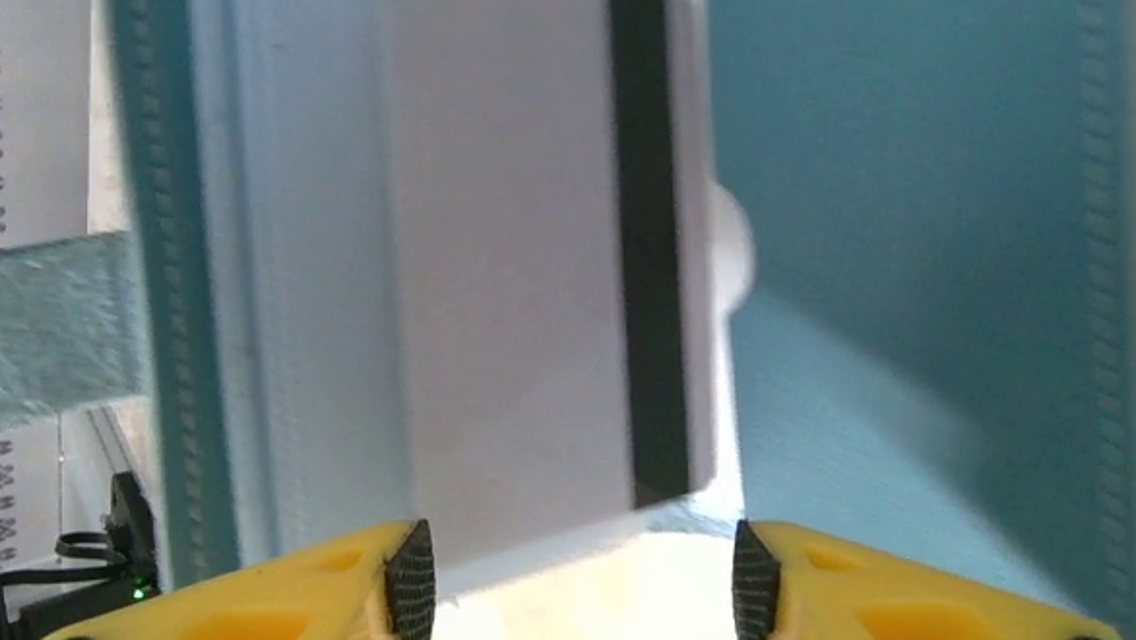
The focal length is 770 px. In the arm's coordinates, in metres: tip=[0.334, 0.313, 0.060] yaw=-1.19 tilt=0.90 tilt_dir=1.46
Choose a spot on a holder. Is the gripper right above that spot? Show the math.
Holder: at (929, 146)
Where the gripper would land: (798, 470)
Error right in the picture ≈ 0.021 m
Error up in the picture ≈ 0.052 m
Picture right, in the arm's axes = (cos(yaw), sin(yaw)) = (cos(-1.19), sin(-1.19)) = (0.372, -0.928)
Picture up, in the arm's axes = (-sin(yaw), cos(yaw)) = (0.928, 0.372)
Move = error right × picture right + error up × picture up = 0.021 × (0.372, -0.928) + 0.052 × (0.928, 0.372) = (0.056, 0.000) m
Target = tip + move = (0.334, 0.313) + (0.056, 0.000) = (0.390, 0.313) m
Distance to move = √(0.056² + 0.000²) = 0.056 m
Lined up (within 0.02 m)? 0.056 ≥ 0.02, so no
